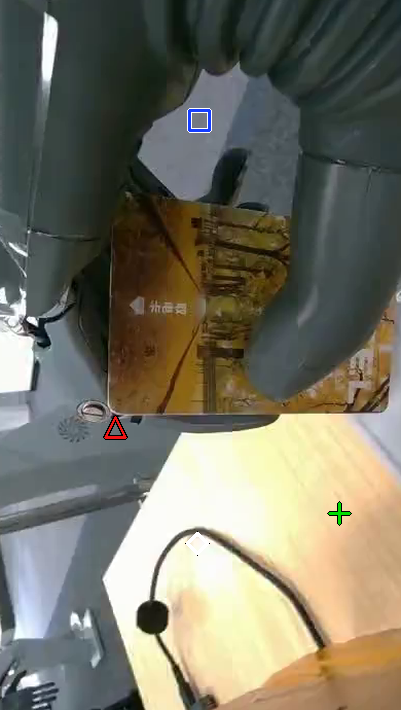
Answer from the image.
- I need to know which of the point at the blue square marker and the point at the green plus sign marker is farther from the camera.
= point at the blue square marker
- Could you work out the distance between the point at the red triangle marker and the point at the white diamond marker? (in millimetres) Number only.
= 1150
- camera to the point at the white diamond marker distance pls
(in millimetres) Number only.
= 303
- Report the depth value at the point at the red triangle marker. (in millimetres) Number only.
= 1416
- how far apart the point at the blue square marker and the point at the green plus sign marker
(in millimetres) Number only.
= 1714
